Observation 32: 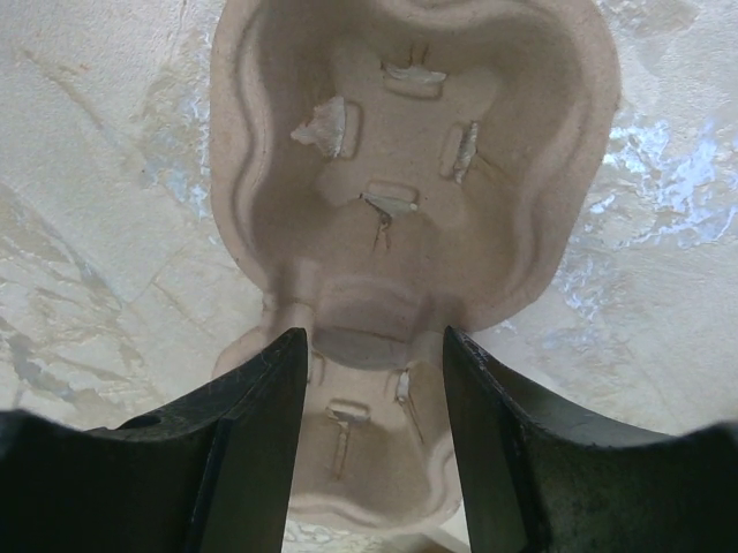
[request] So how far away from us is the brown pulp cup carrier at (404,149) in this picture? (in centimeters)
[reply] Approx. 16.4 cm
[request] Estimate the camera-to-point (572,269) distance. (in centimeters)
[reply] Approx. 17.9 cm
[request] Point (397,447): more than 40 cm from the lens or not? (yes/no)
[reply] No
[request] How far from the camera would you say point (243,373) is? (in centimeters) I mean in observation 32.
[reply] Approx. 10.1 cm
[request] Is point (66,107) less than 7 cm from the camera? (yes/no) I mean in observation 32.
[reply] No
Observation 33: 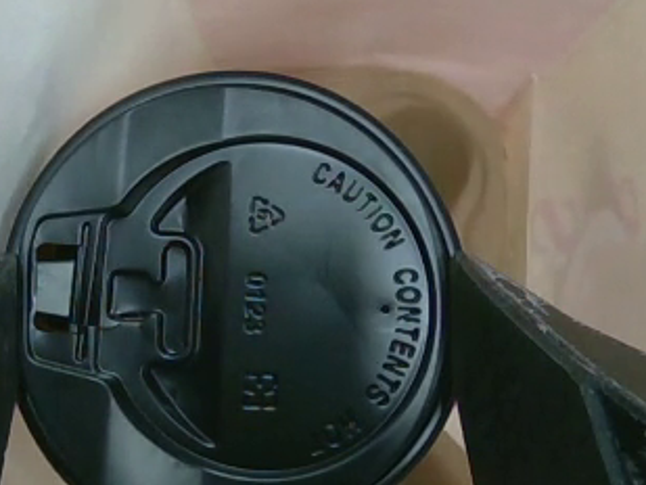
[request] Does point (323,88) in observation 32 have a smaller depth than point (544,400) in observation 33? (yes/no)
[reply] No
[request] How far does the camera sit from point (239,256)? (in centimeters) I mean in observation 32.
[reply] Approx. 14.2 cm
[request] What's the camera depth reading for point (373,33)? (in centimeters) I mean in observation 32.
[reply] Approx. 13.0 cm
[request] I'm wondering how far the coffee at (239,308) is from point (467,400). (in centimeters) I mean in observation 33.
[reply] Approx. 4.1 cm
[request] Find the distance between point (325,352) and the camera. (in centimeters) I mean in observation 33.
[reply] Approx. 14.6 cm
